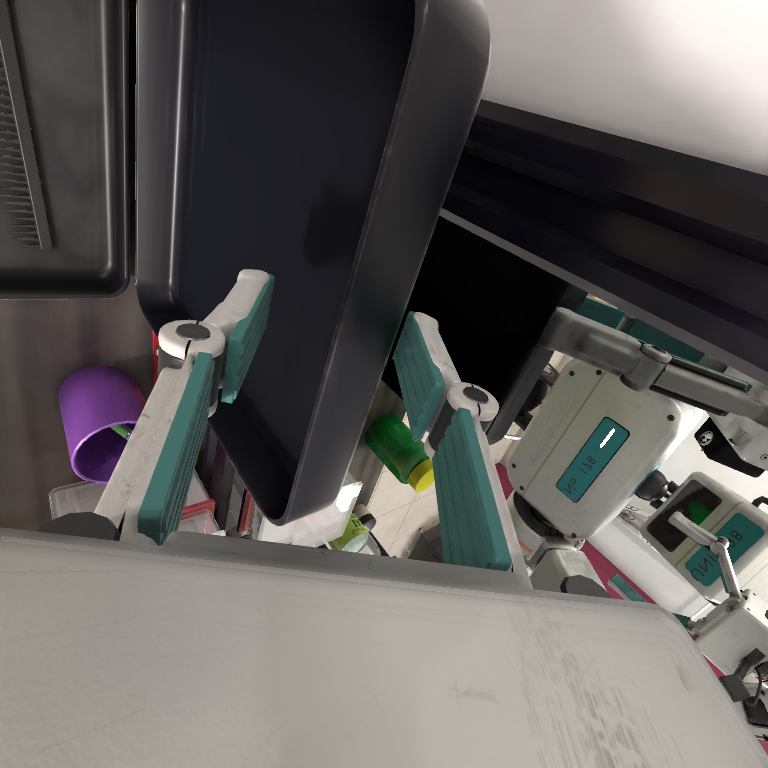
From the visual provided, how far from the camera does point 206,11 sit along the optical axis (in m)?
0.28

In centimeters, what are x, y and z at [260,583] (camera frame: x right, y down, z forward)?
(-1.4, 2.2, 4.8)

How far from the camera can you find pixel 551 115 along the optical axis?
20.7cm

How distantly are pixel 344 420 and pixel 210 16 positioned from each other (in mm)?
282

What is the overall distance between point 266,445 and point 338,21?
0.23 meters

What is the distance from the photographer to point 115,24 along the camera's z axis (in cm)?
30.0

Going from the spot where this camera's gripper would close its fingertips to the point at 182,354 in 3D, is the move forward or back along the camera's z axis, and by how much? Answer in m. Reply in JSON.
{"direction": "back", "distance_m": 0.058}

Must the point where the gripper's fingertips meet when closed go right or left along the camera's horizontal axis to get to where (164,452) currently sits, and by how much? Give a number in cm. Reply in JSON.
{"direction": "left", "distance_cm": 2.3}

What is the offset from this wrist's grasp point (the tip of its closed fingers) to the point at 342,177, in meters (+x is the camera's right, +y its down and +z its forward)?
(-0.001, -0.079, 0.032)

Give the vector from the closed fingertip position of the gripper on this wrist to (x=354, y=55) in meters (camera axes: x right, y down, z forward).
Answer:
(0.006, -0.123, 0.015)

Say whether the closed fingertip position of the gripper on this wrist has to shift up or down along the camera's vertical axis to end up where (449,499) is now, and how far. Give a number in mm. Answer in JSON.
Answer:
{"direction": "down", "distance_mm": 50}

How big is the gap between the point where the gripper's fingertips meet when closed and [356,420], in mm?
53

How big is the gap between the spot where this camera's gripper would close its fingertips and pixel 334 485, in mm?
97

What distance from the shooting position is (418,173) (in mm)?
146

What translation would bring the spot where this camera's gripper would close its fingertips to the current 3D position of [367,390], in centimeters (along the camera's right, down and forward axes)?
(1.1, 2.1, 3.0)

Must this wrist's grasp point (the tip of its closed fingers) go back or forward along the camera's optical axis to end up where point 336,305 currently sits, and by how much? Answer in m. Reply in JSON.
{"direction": "forward", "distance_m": 0.049}

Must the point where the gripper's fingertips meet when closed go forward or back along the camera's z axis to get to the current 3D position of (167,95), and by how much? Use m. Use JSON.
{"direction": "forward", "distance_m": 0.151}

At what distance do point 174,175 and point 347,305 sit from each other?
288mm

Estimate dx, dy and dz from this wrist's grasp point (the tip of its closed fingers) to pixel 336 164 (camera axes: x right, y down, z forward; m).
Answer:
(-0.004, -0.086, 0.034)

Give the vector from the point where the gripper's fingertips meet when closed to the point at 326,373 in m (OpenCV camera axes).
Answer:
(-0.005, 0.014, 0.007)
